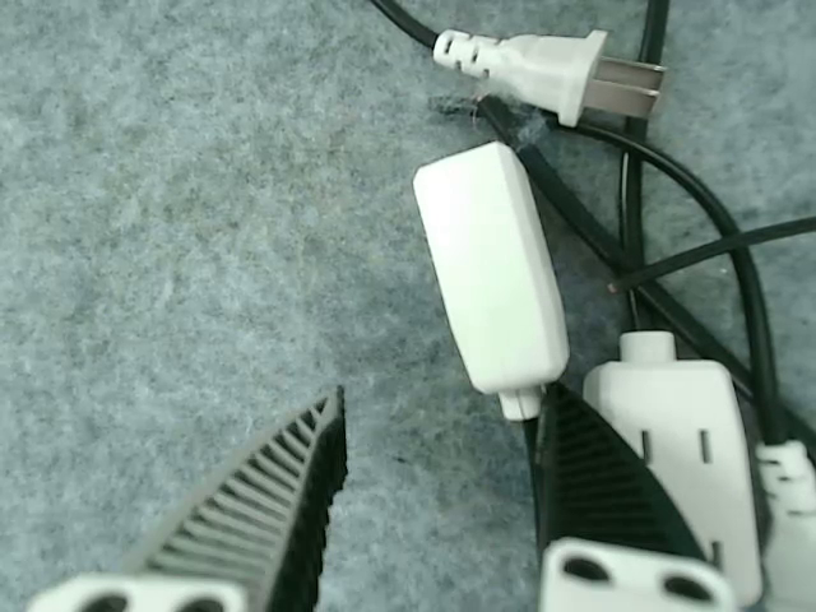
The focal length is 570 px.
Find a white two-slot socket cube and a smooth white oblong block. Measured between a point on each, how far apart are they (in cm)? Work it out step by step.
White two-slot socket cube: at (676, 432), depth ≈ 12.1 cm
Smooth white oblong block: at (491, 268), depth ≈ 11.6 cm
Difference in the image plane ≈ 5.2 cm
Depth difference = 12.1 − 11.6 = 0.5 cm
Total distance = √(difference in the image plane² + depth difference²) = √(5.2² + 0.5²) = 5.2 cm
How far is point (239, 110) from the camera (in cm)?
15.0
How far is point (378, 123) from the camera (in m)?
0.148
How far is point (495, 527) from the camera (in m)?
0.140
